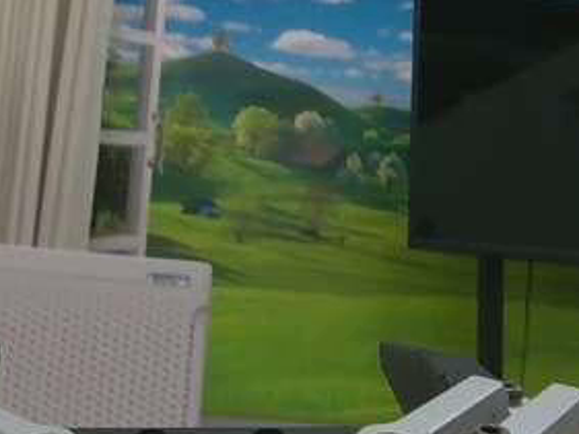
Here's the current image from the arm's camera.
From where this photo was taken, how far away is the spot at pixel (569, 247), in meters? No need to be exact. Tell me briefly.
About 1.7 meters from the camera.
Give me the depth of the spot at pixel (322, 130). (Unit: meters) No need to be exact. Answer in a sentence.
That's 1.9 meters.
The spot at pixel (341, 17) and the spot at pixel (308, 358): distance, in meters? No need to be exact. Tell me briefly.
About 0.8 meters.
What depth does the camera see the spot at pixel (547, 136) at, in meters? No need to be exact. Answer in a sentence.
That's 1.7 meters.
